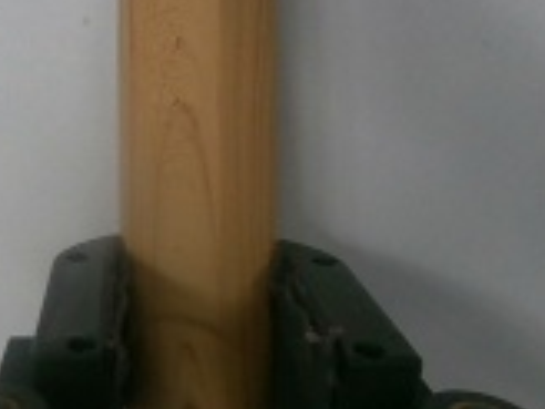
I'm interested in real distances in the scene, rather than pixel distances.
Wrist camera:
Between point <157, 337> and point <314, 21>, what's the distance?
I'd say 0.056 meters.
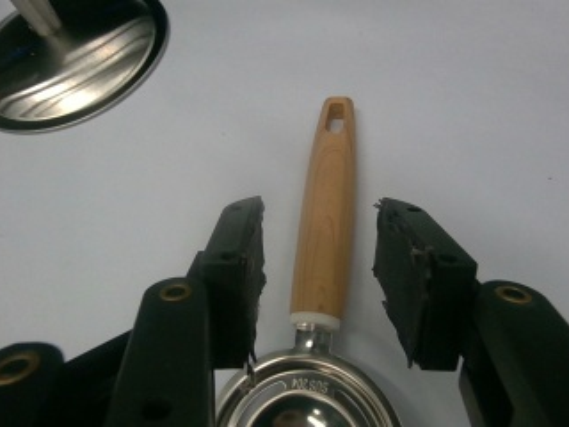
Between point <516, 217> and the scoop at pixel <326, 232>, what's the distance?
I'd say 0.090 meters.
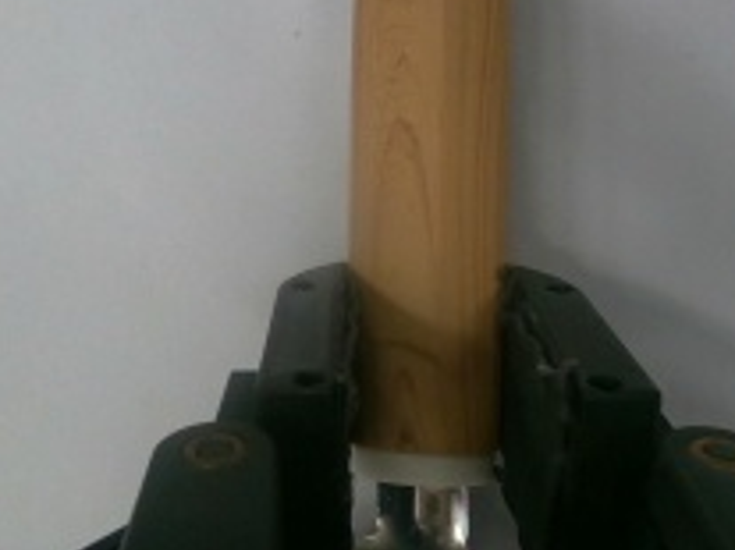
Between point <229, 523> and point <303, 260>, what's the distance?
I'd say 0.067 meters.
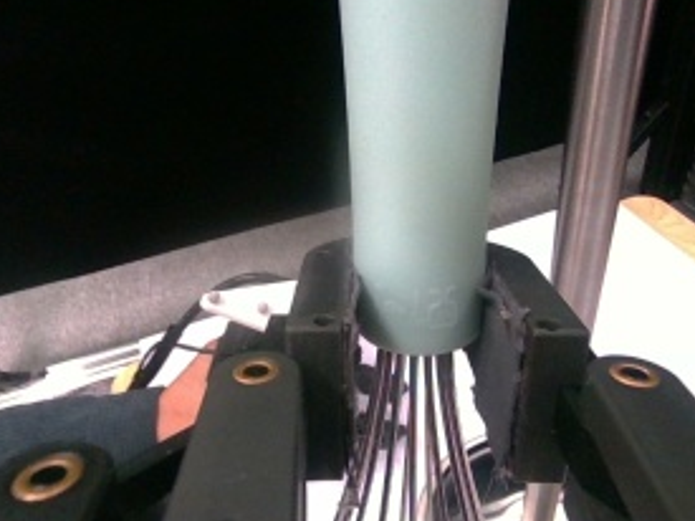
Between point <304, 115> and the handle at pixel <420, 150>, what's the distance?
I'd say 1.214 meters.
